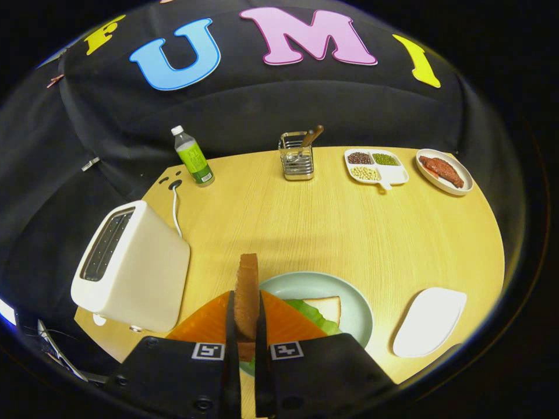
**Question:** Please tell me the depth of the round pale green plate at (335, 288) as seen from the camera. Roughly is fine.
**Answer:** 25 centimetres.

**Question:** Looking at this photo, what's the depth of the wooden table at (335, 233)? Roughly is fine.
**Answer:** 35 centimetres.

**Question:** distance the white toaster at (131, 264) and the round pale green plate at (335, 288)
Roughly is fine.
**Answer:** 28 centimetres.

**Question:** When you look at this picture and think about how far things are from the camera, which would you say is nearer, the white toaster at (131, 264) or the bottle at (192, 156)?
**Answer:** The white toaster.

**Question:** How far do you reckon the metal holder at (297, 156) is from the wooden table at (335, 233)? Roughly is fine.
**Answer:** 21 centimetres.

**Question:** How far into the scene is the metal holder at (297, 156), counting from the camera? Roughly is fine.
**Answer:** 42 centimetres.

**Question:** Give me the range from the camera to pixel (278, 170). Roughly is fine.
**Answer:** 54 centimetres.

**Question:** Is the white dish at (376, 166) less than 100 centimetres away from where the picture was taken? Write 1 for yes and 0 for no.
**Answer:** 1

